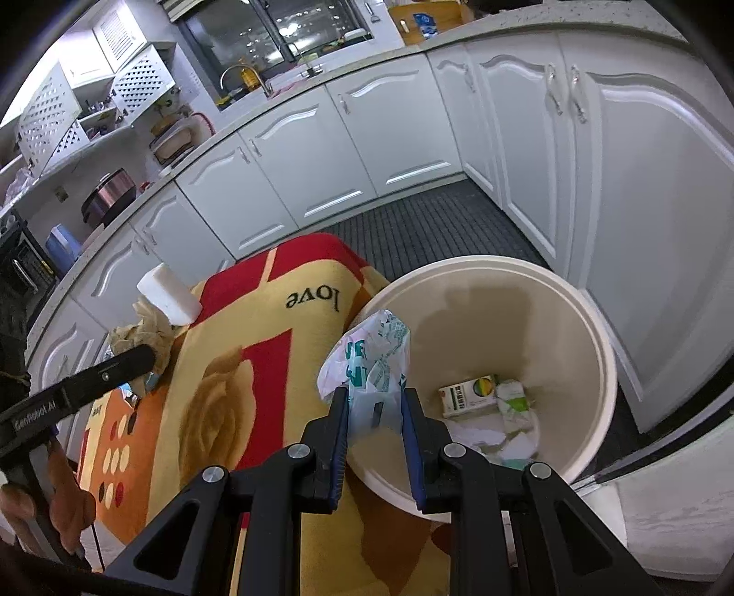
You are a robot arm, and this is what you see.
Work out how far the surface at <377, 94> is from the surface at <448, 498>. Roughly is fine.
136 cm
Of the small box at <468, 394> and the surface at <448, 498>, which lies nearer to the camera?
the surface at <448, 498>
Is the surface at <408, 231> set back farther from the camera than the surface at <444, 406>? (Y/N)
Y
Is the surface at <377, 94> or the surface at <213, 201> the nearer one?
the surface at <377, 94>
Estimate depth: the surface at <405, 261>. Roughly is fine.
105 cm
